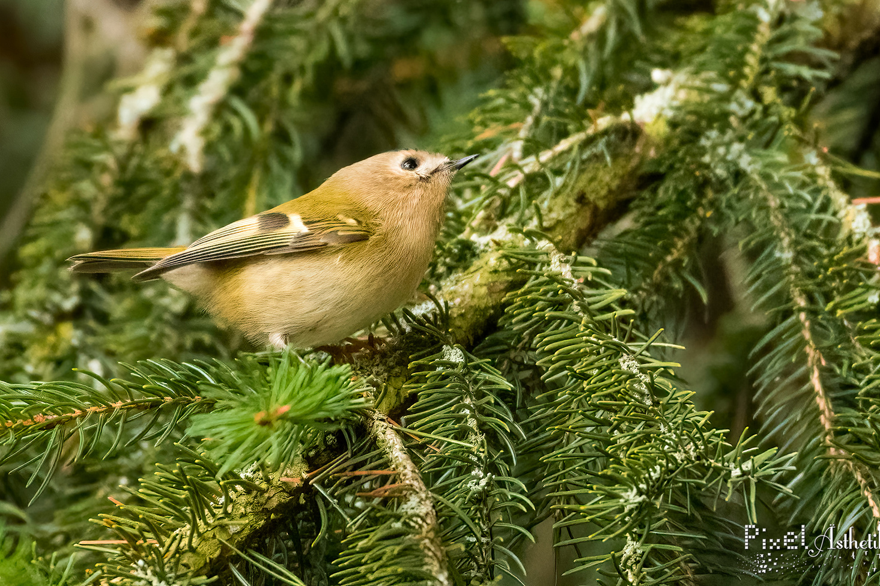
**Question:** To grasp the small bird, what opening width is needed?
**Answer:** Roughly 3 centimetres.

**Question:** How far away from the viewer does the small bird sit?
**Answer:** 18 centimetres, roughly.

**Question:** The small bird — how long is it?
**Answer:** I'd guess 9 centimetres.

